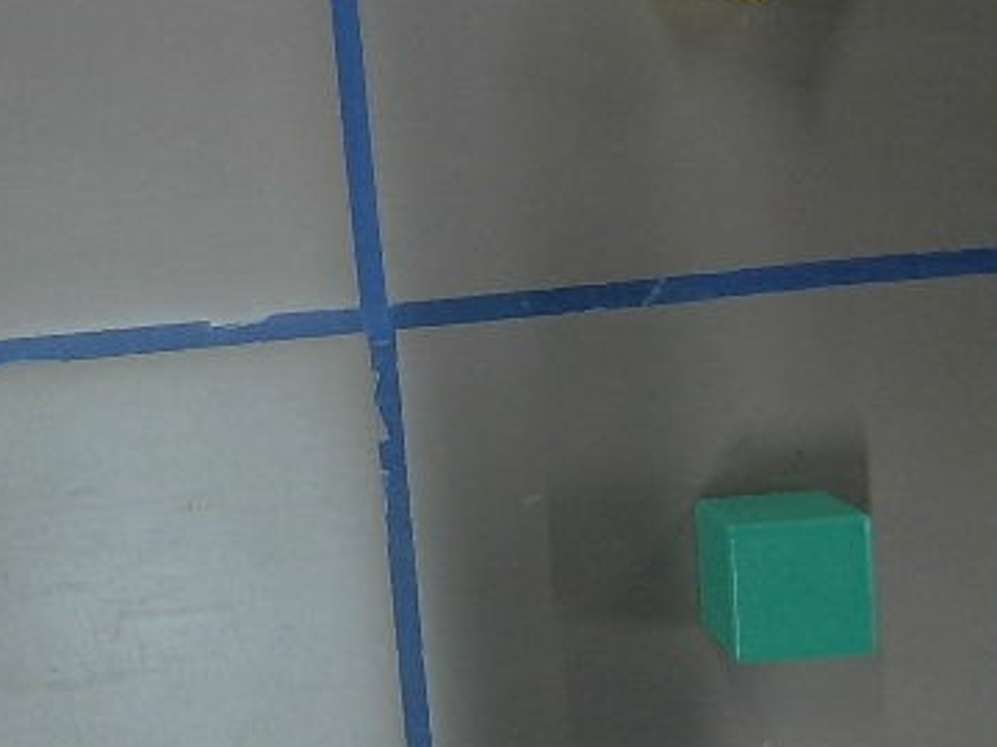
**After a vertical flip of this frame, where would the green cube at (x=785, y=560) appear: left or right?**
right

**After exchanging the two side halves of this picture, would the left half contain the green cube at (x=785, y=560)?**
yes

